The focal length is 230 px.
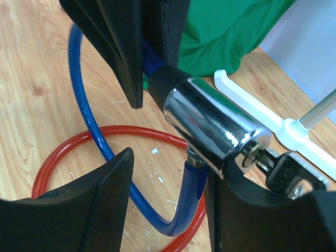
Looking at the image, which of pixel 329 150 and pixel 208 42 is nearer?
pixel 208 42

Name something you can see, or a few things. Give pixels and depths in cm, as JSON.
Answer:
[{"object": "key", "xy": [292, 176], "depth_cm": 7.3}]

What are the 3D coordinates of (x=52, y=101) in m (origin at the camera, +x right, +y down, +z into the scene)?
(-0.151, -0.032, 0.300)

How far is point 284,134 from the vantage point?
0.40m

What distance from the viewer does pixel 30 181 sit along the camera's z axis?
235 mm

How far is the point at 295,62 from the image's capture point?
1.907ft

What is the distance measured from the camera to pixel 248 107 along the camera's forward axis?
42.5 centimetres

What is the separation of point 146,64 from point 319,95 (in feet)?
1.94

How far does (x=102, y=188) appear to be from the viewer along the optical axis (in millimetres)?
86

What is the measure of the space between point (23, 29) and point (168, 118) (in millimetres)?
377

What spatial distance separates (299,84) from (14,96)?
625mm

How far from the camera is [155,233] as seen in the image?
0.25m

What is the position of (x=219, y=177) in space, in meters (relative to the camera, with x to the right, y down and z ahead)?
(0.021, 0.021, 0.091)

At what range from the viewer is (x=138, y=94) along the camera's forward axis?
0.14 m

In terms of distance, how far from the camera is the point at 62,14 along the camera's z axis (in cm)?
41.5

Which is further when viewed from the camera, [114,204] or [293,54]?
[293,54]

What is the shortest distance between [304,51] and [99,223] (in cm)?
64.6

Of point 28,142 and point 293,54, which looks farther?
point 293,54
